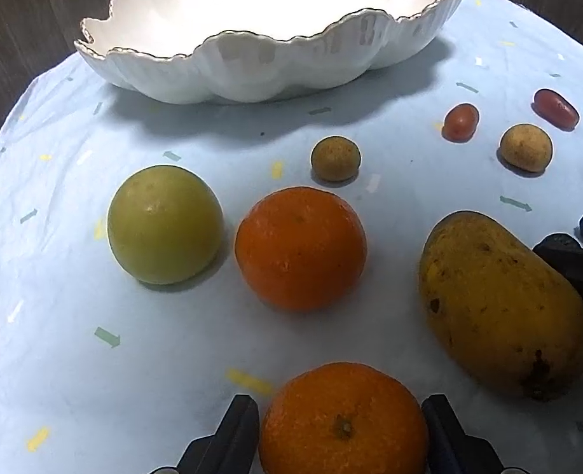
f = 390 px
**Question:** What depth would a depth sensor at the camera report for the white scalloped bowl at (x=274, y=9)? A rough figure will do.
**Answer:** Roughly 338 mm.

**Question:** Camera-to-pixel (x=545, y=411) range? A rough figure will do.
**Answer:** Depth: 102 mm.

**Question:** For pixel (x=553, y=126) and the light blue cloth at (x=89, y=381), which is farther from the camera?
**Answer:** Pixel (x=553, y=126) is more distant.

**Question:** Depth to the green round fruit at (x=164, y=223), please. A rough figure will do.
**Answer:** Roughly 136 mm from the viewpoint.

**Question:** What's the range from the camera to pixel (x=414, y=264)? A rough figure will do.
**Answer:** Roughly 149 mm from the viewpoint.

